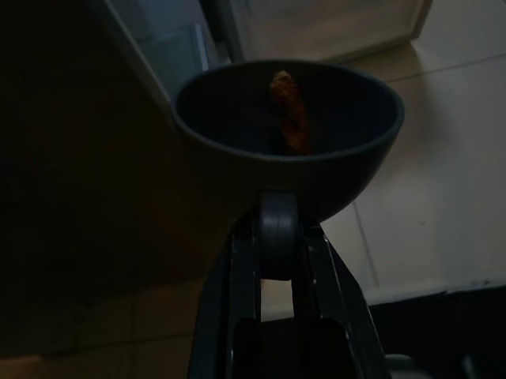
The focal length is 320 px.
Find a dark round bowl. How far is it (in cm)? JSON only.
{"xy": [332, 175], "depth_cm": 10.2}
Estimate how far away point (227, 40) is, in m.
0.669
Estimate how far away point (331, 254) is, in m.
0.083
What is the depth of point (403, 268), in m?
0.657
